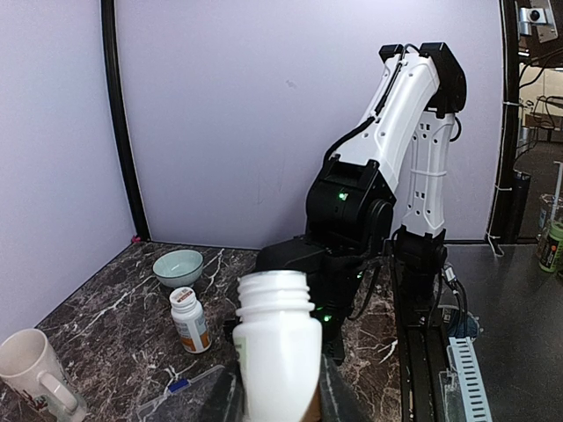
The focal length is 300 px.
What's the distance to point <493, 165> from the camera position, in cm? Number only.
59.0
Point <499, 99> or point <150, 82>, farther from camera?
point <150, 82>
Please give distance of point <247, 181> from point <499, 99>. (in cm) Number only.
66.0
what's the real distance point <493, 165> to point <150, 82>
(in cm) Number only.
91.1
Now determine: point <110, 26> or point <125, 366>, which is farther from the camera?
point <110, 26>
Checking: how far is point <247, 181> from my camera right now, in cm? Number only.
77.3
